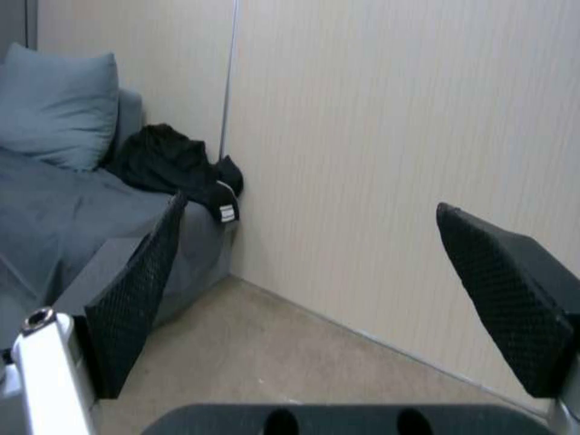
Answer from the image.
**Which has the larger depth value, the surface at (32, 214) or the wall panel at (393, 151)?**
I think the wall panel at (393, 151).

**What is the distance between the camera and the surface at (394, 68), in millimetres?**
Looks like 1015 millimetres.

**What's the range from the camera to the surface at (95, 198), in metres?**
Roughly 0.876 metres from the viewpoint.

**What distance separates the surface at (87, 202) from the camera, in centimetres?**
It's roughly 83.1 centimetres from the lens.

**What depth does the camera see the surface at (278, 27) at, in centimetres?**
About 115.4 centimetres.

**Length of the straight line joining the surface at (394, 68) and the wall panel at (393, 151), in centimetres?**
21.4 centimetres or so.

